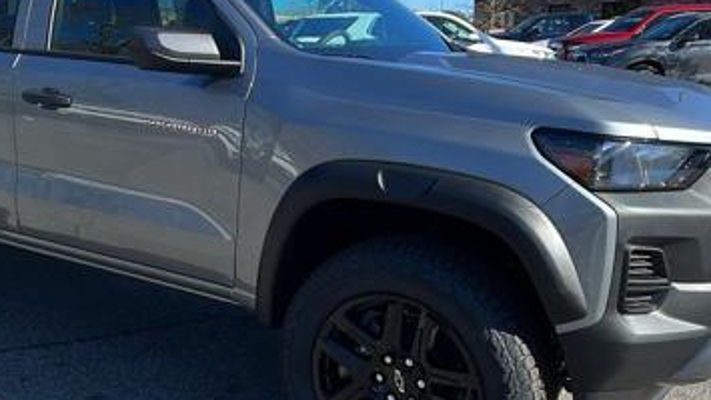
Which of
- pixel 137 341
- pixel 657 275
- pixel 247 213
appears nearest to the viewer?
pixel 657 275

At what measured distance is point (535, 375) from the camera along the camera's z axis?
2.85 meters

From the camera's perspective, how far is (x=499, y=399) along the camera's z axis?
2.85 metres

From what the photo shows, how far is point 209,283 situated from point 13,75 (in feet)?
4.20

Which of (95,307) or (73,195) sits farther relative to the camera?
(95,307)

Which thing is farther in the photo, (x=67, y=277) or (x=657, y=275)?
(x=67, y=277)

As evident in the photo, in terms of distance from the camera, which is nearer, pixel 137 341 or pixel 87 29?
pixel 87 29

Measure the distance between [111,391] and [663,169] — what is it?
239 cm

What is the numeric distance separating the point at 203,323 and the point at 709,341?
2.69 meters

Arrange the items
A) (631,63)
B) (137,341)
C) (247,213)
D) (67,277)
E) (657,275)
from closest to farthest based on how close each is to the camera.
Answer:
(657,275) < (247,213) < (137,341) < (67,277) < (631,63)

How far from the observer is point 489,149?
9.16 feet

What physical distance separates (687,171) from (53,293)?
143 inches

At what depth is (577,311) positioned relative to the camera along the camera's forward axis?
8.96 ft

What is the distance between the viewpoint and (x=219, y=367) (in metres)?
4.28

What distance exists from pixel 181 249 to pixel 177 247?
20 millimetres

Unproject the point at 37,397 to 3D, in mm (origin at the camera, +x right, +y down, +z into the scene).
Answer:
(-1300, 806, 3860)

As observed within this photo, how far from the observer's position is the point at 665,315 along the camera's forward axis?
2788 mm

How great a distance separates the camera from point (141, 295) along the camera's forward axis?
5264mm

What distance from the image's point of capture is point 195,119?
11.0 feet

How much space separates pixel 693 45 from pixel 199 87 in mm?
15275

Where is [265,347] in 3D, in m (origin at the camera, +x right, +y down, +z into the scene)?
(-0.43, 0.70, 4.55)

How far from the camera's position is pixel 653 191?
9.04ft

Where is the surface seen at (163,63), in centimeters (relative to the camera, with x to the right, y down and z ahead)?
(-64, -46, 319)
